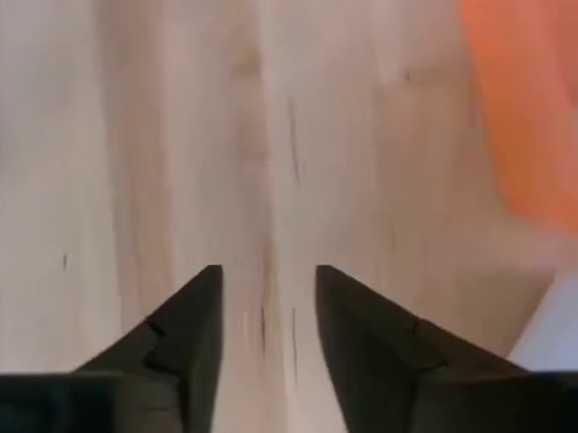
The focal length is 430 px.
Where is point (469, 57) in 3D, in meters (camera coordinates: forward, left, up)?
(0.176, -0.069, 0.062)

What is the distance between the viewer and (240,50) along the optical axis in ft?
0.612

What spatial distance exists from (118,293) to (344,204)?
0.105 metres

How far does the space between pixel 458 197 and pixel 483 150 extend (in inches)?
0.80

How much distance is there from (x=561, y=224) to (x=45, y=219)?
21.4 cm

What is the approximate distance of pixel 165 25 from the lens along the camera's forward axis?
0.629 feet

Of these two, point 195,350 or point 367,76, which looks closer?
point 195,350

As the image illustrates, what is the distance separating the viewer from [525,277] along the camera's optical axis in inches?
6.61

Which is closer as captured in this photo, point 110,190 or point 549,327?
point 549,327

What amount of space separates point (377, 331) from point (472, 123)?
0.419ft

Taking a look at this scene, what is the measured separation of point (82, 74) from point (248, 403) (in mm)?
167

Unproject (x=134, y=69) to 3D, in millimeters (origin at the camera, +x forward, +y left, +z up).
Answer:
(192, 71, 68)

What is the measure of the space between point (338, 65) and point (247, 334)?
11.7 centimetres

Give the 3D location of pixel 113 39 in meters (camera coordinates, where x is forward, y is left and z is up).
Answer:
(0.194, 0.083, 0.084)

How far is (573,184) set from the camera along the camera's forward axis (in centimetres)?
16.8

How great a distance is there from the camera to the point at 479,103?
17.4cm

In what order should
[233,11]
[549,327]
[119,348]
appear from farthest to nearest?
1. [233,11]
2. [549,327]
3. [119,348]

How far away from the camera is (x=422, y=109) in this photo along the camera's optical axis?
17.6 cm

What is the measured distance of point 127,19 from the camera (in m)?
0.194

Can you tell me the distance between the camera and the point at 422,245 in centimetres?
17.3

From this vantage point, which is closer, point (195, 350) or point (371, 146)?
point (195, 350)

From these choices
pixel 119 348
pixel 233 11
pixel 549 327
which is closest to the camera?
pixel 119 348

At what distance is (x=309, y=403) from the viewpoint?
173 millimetres
